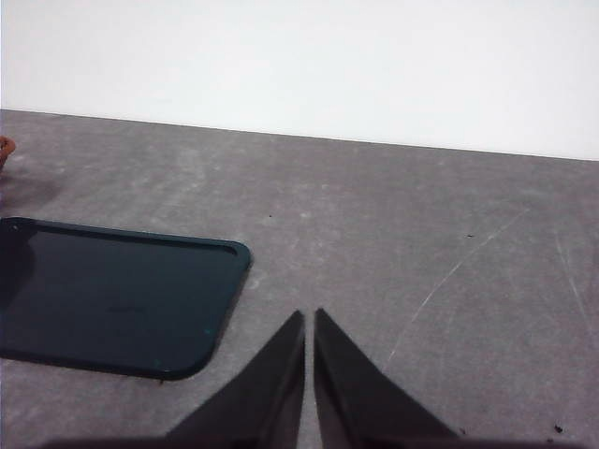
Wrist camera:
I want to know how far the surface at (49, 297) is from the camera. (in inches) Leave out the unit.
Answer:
13.4
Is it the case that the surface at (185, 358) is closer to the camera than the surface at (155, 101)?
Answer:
Yes
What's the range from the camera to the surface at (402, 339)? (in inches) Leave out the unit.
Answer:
12.9
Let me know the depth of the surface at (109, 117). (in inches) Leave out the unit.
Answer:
29.6
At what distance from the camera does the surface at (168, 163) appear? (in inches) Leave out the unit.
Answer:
23.4
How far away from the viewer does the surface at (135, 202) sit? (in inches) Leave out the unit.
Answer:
19.4
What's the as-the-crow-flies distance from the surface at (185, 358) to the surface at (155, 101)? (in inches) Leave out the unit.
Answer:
21.9
